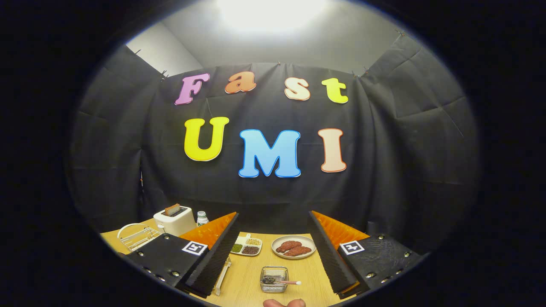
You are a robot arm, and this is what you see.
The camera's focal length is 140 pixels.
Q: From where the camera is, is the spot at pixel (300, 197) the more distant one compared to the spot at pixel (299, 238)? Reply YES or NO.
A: YES.
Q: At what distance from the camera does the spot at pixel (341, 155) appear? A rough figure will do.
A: Around 82 centimetres.
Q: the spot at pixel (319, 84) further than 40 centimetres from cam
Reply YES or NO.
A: YES.
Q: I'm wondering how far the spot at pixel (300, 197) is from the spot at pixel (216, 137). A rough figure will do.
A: roughly 65 centimetres
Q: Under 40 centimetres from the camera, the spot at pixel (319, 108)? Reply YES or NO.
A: NO.
